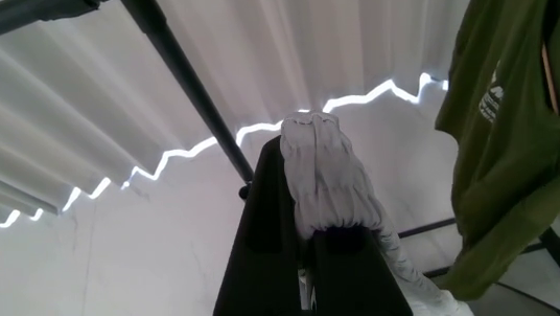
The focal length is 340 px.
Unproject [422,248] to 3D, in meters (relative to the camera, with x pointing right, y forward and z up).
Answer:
(0.467, 1.139, -0.298)

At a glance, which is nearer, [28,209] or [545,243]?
[545,243]

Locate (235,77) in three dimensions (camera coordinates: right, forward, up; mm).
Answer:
(-168, 1263, 299)

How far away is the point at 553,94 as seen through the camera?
0.378 m

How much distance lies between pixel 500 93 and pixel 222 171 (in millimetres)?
1171

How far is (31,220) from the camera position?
157.1cm

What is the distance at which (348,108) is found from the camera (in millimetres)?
1472

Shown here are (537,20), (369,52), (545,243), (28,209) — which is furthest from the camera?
(28,209)

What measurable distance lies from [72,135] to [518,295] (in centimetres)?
149.6

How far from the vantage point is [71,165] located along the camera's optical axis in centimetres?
140.8

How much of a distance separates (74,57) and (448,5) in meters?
1.243

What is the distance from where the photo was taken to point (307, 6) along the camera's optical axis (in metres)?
1.045

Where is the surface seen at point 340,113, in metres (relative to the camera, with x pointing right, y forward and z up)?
(0.250, 1.447, 0.187)

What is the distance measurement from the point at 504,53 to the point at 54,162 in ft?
5.074

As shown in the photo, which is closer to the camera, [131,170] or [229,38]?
[229,38]

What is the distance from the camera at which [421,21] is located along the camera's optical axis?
1.204 m

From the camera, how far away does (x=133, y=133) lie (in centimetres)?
138.5

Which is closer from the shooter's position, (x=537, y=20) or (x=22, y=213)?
(x=537, y=20)

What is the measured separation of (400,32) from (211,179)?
943mm

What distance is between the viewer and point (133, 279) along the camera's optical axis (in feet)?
4.295

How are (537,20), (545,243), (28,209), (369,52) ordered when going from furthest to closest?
(28,209)
(369,52)
(545,243)
(537,20)

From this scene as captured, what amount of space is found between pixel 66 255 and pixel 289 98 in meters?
1.196

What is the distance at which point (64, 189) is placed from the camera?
152.4 cm
